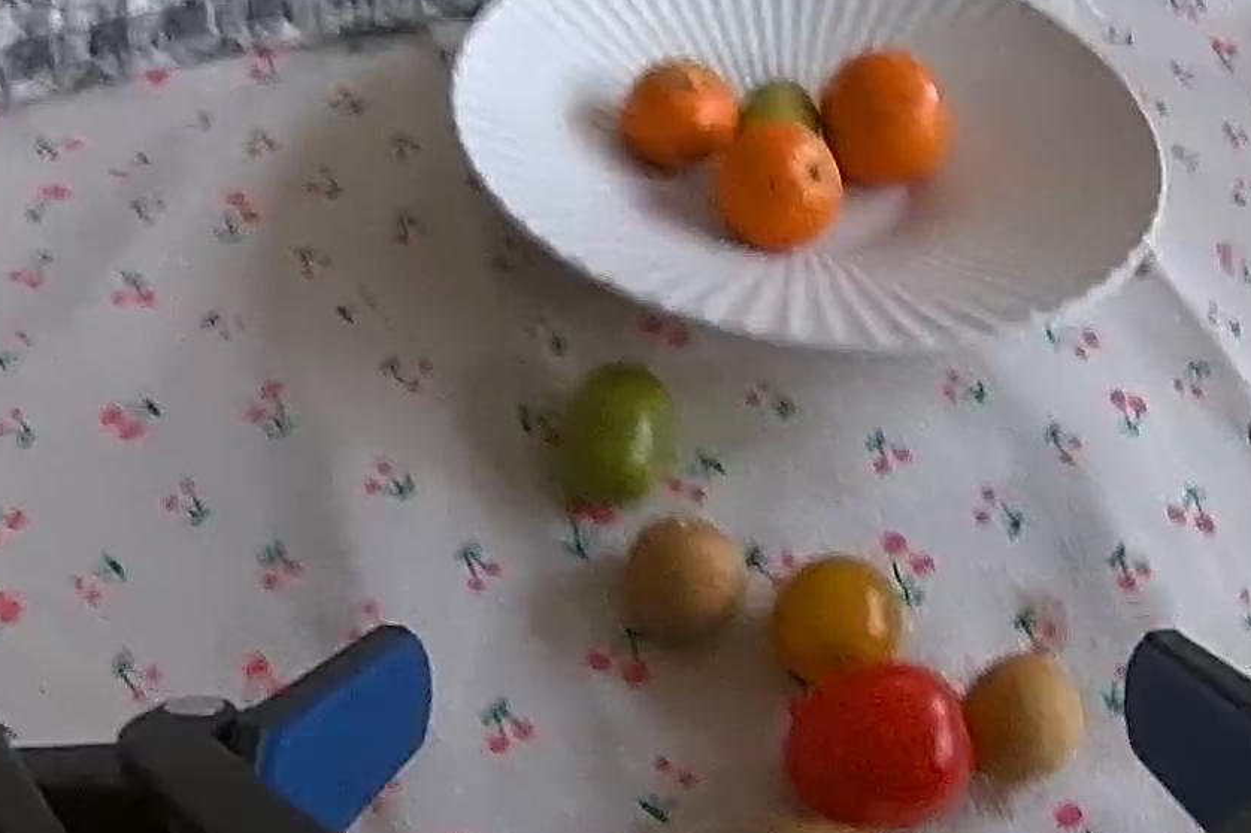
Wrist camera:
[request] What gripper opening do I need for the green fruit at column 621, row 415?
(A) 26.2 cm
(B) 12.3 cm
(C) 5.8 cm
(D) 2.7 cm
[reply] D
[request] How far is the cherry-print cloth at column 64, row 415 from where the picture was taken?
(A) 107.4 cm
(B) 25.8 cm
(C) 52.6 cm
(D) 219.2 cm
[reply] B
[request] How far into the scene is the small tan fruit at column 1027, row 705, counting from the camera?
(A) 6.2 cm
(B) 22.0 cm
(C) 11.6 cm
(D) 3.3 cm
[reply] B
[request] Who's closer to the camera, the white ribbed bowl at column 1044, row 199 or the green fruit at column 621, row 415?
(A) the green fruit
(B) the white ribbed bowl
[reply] A
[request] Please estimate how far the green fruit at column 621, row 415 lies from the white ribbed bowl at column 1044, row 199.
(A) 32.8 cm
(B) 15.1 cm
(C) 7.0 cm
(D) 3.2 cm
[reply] B
